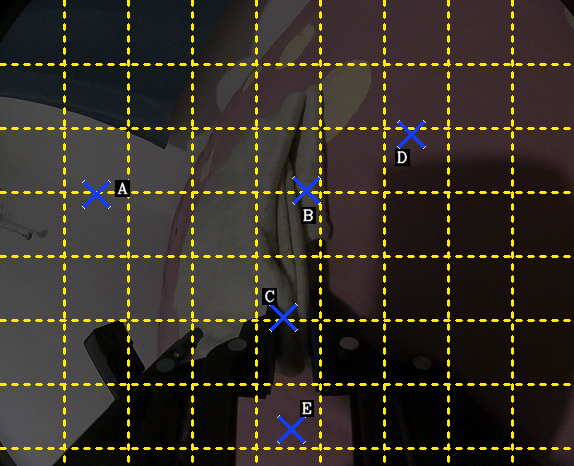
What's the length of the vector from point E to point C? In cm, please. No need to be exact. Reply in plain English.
The actual distance between point E and point C is close to 8 centimeters.

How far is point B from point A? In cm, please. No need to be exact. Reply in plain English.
Point A lies at a distance from point B of about 133 centimeters.

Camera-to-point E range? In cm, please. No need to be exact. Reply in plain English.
The estimated depth of point E from the camera is 11 centimeters.

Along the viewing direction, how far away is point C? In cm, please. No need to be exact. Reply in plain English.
Point C appears at a camera distance of 11 centimeters.

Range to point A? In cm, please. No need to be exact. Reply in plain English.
Point A has a depth from the camera of 96 centimeters.

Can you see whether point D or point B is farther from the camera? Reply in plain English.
From the camera's viewpoint, the farther of point D and point B is point B.

